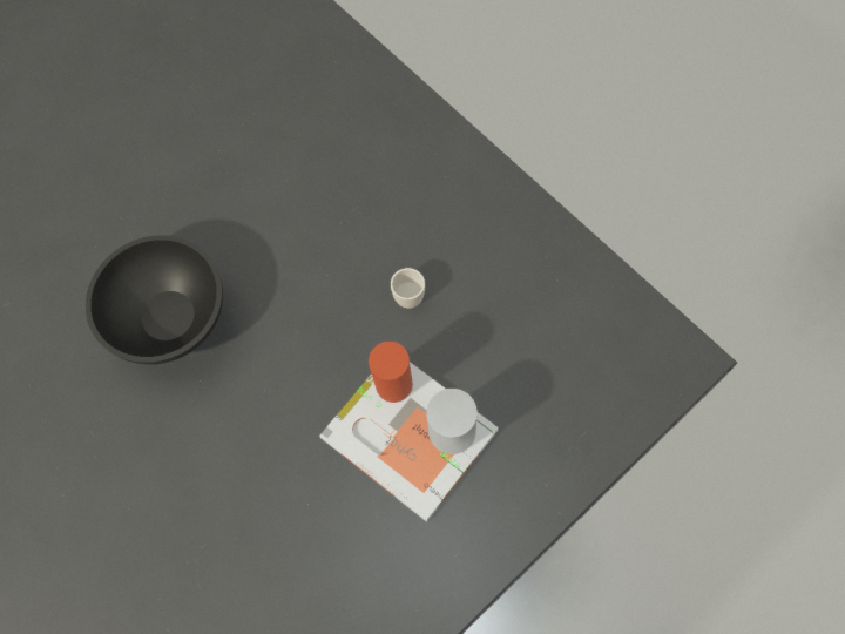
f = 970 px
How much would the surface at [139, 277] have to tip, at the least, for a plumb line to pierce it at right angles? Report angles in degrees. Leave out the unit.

46

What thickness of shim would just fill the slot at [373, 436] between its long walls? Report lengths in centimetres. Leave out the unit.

2.2

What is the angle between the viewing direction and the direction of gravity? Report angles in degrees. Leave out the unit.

21

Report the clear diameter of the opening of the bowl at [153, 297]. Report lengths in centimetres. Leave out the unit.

11.5

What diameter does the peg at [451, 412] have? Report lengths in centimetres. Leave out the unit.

4.2

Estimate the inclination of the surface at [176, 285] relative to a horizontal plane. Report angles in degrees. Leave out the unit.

35

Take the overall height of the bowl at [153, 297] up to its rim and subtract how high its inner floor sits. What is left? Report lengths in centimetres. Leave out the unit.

4.6

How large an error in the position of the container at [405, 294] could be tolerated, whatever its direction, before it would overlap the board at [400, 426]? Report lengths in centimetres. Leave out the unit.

4.4

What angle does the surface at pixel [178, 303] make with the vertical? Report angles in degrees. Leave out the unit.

90

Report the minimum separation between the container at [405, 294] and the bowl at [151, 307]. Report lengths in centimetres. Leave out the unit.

15.4

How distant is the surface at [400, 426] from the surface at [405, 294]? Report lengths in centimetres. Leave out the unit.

13.2

